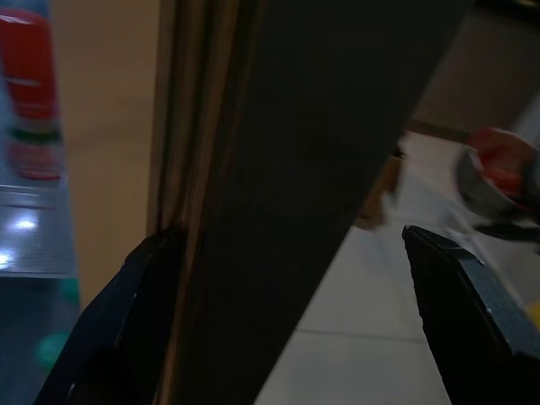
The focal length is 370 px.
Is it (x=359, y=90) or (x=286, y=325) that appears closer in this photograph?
(x=359, y=90)

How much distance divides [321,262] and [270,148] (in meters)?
0.040

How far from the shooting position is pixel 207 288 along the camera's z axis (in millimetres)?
101

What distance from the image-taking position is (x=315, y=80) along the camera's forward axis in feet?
0.242

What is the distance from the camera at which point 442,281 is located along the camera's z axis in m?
0.082

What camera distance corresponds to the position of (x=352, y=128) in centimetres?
8.2

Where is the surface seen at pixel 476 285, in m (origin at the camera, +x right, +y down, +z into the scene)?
(0.041, 0.017, 0.072)

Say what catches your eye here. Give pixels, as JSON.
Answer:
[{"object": "blurred red bottle", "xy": [32, 91]}]

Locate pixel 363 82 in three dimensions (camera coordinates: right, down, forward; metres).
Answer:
(0.019, -0.025, 0.076)

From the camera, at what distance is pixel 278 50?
69mm

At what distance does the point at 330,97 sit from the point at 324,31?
0.013 m

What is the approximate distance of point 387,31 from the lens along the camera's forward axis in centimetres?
7.1

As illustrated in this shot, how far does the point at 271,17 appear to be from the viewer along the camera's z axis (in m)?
0.065

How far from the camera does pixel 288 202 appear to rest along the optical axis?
0.089 meters

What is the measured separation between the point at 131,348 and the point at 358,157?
63 millimetres

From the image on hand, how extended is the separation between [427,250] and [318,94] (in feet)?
0.151
